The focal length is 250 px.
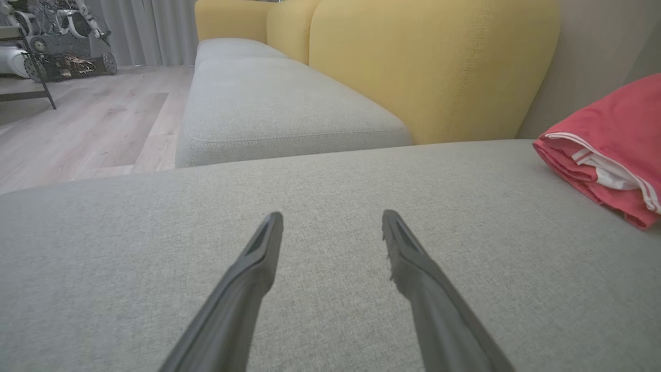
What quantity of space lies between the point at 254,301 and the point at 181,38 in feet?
12.427

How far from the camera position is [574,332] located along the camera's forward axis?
165 mm

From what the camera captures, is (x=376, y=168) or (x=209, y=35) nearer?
(x=376, y=168)

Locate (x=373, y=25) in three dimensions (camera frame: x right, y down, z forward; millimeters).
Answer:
(143, -570, 825)

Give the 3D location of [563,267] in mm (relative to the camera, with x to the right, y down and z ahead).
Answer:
(202, 61, 210)

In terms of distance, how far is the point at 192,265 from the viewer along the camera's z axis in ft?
0.617

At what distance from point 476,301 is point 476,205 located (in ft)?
0.416

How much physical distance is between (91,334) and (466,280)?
253 millimetres

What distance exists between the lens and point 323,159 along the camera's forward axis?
14.50 inches

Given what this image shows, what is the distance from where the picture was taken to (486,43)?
528mm

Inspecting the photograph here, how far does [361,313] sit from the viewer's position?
165 mm

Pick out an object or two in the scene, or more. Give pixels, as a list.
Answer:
- garment (614, 134)

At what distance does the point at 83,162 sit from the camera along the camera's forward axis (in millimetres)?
1011

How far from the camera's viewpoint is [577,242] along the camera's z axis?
23.9 centimetres

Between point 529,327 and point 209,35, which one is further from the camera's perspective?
point 209,35

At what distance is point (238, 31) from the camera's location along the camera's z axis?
231.4 centimetres

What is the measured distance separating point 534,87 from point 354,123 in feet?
1.594
